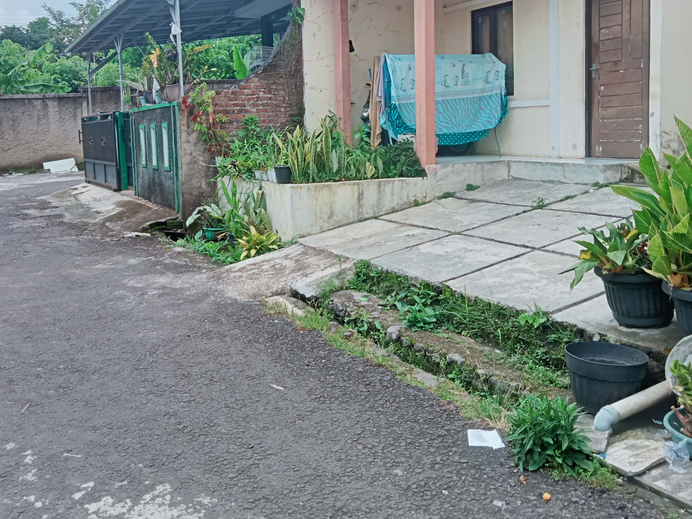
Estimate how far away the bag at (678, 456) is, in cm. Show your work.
Edges: (683, 439), (683, 473)
Real size ≈ 13.4 cm
Size in pixels = 473 - 439 = 34 px
Focal length ≈ 740 px
Depth = focal length * real size / size in pixels = 740 * 13.4 / 34 = 291.6 cm
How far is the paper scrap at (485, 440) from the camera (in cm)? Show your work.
Edges: (468, 441), (503, 442)
Real size ≈ 16.2 cm
Size in pixels = sqrt((503 - 468)^2 + (442 - 441)^2) = 35 px
Depth = focal length * real size / size in pixels = 740 * 16.2 / 35 = 342.5 cm
